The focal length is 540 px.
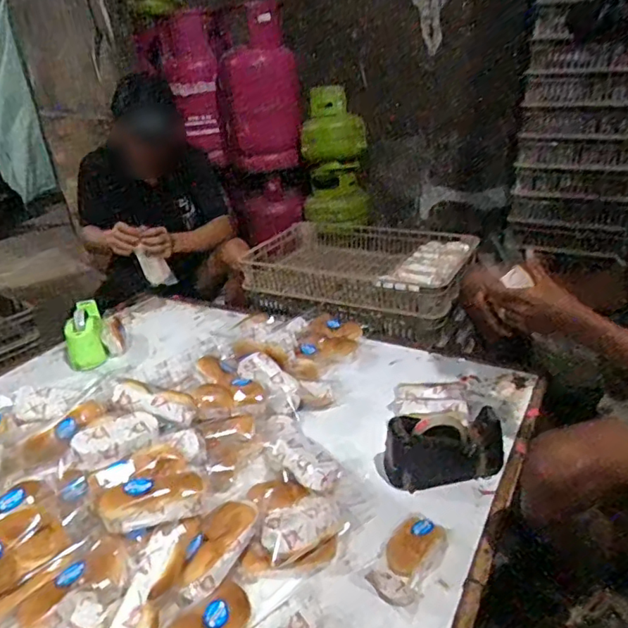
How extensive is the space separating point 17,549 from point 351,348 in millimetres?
786

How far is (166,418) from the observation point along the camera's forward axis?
0.903m

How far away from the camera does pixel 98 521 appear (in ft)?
2.442

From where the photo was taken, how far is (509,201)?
175.6 centimetres

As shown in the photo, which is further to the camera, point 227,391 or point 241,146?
point 241,146

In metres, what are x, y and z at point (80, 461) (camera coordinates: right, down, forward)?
(-0.342, 0.216, 0.792)

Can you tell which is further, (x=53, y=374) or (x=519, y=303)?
(x=53, y=374)

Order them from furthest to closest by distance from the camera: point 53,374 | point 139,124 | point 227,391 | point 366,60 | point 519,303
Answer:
point 366,60
point 139,124
point 53,374
point 227,391
point 519,303

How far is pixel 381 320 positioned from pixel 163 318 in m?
0.624

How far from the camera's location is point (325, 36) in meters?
2.103

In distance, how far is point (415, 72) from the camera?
74.59 inches

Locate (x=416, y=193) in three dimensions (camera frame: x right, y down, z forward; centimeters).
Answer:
(40.8, -48.1, 215.5)

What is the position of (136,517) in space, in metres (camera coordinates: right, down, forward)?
(-0.242, 0.278, 0.740)

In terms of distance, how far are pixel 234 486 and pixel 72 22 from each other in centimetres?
193.6

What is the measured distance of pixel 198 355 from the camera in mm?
1246

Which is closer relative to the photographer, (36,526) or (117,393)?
(36,526)

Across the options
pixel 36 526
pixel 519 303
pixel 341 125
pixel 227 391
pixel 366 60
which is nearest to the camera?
pixel 36 526

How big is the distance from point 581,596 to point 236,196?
180.5cm

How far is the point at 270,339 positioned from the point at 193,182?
695 millimetres

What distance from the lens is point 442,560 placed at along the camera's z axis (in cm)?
80.4

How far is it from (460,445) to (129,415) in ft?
1.793

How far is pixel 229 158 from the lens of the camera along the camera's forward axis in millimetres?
2168

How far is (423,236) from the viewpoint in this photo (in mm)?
1608
